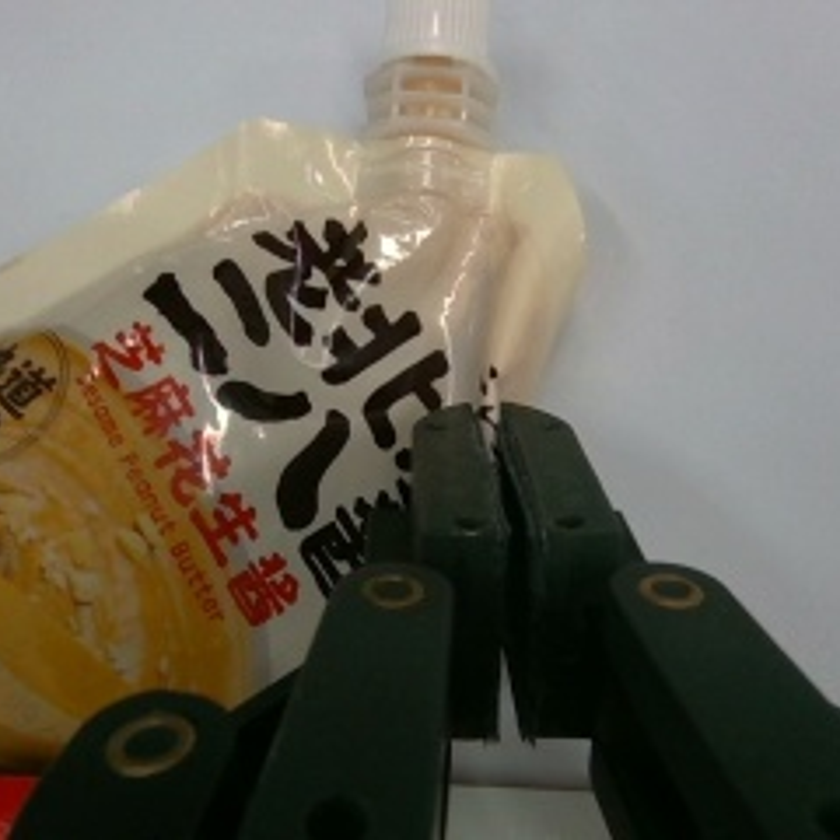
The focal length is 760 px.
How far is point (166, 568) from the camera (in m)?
0.098
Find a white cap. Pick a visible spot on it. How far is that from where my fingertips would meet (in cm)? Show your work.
Where the fingertips would meet: pixel (478, 464), depth ≈ 11.2 cm
White cap: pixel (453, 36), depth ≈ 11.7 cm
Ahead = object depth - fingertip depth = 11.7 - 11.2 = 0.5 cm
Right of the fingertips ≈ -0.3 cm
Down from the fingertips ≈ -6.6 cm
Distance = √(ahead² + right² + down²) = √(0.5² + (-0.3)² + (-6.6)²) = 6.6 cm
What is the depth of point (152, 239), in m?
0.124
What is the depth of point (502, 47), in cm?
14.1
